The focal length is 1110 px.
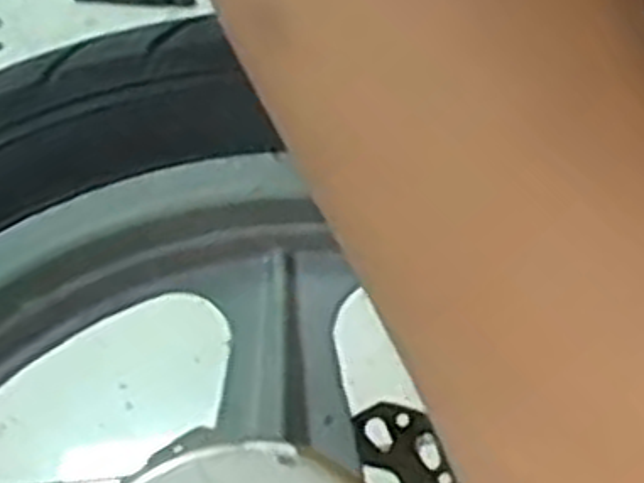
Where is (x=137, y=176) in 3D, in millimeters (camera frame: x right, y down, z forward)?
(-38, -14, 246)

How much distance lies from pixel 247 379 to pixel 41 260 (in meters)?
0.05

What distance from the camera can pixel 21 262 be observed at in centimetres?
24.2

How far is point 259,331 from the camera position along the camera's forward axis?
0.25 metres

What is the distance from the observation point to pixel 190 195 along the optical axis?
244 millimetres

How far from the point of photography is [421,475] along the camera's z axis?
0.902 feet

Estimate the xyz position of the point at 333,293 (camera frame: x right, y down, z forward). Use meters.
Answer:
(0.003, 0.011, 0.249)

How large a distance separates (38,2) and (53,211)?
441 millimetres

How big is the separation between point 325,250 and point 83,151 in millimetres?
55

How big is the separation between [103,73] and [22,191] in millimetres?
30

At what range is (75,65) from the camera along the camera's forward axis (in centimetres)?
24.5

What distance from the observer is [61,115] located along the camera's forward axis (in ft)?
0.81

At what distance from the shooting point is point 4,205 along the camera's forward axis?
0.801ft

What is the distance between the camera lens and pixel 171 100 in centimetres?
24.5

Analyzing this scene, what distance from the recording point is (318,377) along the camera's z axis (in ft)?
0.80

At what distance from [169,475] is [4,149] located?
0.316 feet

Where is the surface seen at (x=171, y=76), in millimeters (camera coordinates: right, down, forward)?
(-32, -36, 245)
